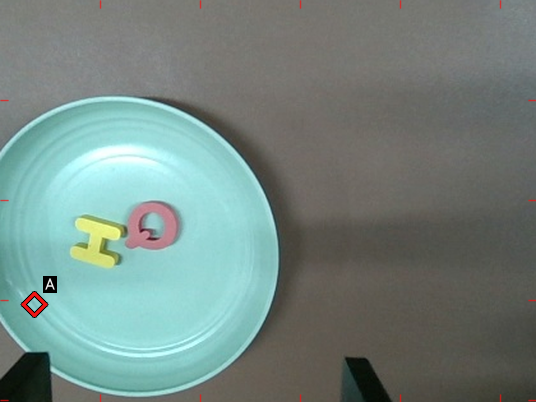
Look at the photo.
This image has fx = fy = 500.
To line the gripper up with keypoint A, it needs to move 126 millimetres left.
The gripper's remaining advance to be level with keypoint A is 176 millimetres.
